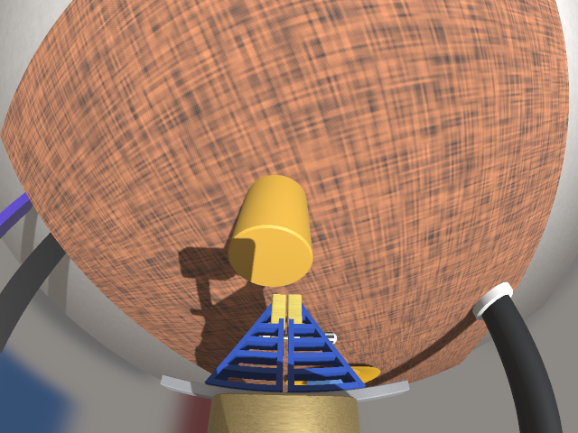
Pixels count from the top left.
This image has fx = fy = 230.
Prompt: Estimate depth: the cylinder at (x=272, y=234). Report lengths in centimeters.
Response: The camera is 11.3 cm from the cylinder at (x=272, y=234).

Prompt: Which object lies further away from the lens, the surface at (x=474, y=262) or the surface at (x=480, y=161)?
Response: The surface at (x=474, y=262) is more distant.

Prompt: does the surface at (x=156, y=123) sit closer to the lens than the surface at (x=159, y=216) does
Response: yes

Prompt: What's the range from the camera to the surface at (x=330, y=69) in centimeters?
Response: Roughly 12.2 cm.

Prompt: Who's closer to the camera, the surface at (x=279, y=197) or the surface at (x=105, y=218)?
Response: The surface at (x=279, y=197) is in front.

